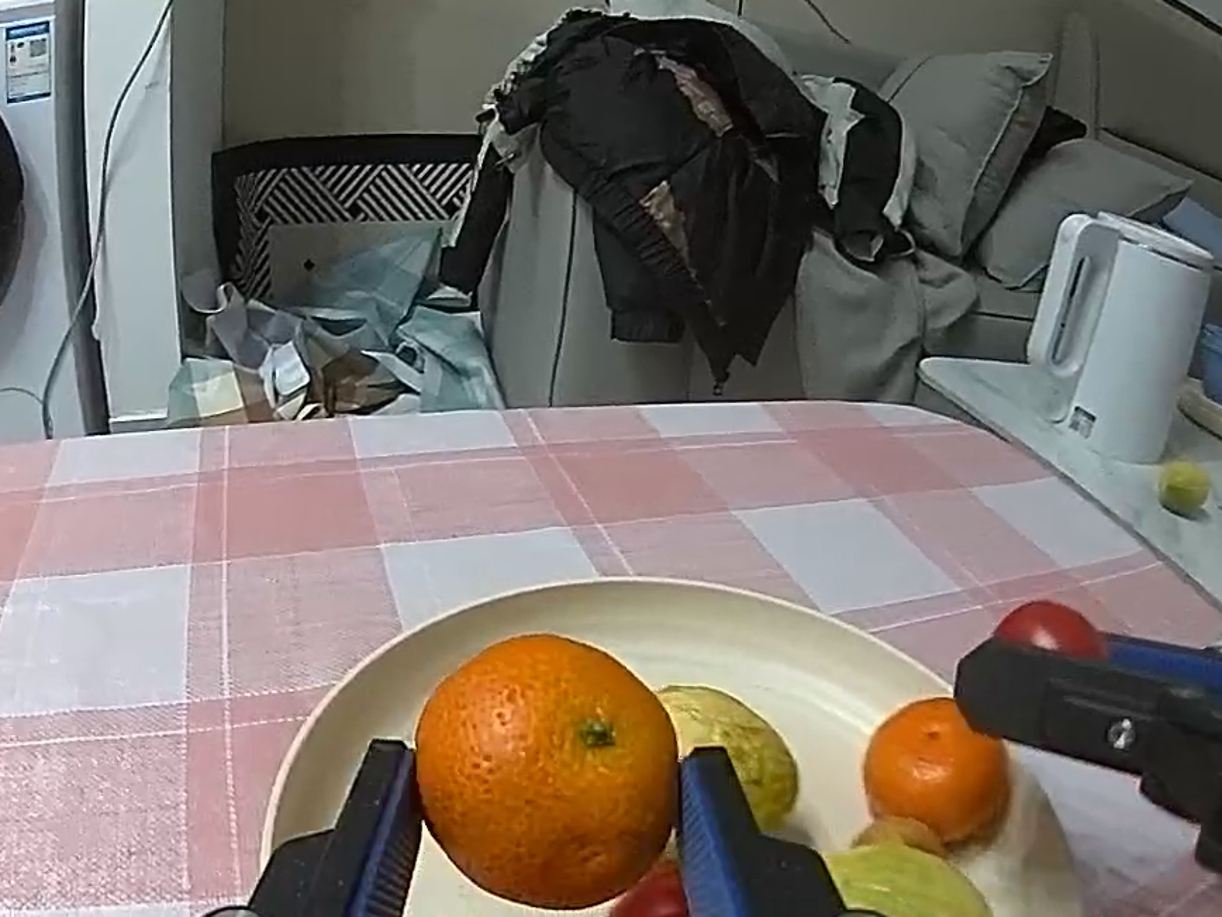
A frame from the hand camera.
Physically, between the orange at pixel x=542, y=750 and the white kettle, the wider object is the white kettle.
Toward the white kettle, the orange at pixel x=542, y=750 must move in the image in this vertical direction: up.
Moving the white kettle over to the orange at pixel x=542, y=750 requires a horizontal shift in the frame to the left.
the white kettle is the destination; in depth from the camera, the orange at pixel x=542, y=750 goes farther
